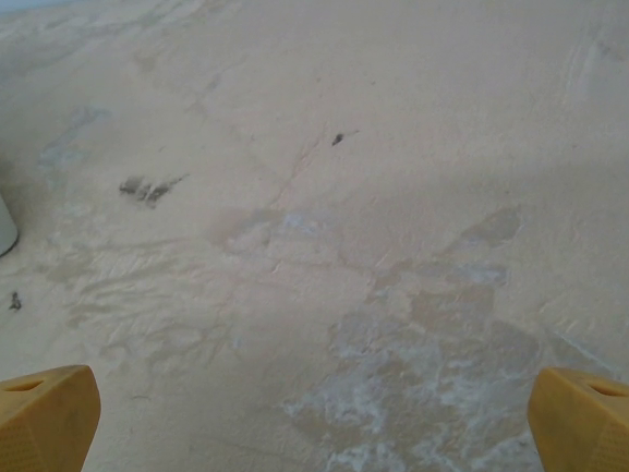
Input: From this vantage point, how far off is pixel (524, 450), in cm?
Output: The camera is 12.1 cm from pixel (524, 450).
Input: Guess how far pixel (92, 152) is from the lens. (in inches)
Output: The camera is 9.4 in from pixel (92, 152).
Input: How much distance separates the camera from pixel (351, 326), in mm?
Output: About 152 mm.
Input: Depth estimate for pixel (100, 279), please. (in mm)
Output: Around 181 mm.
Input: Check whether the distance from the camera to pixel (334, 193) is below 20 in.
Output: yes
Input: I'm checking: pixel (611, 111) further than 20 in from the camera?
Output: no
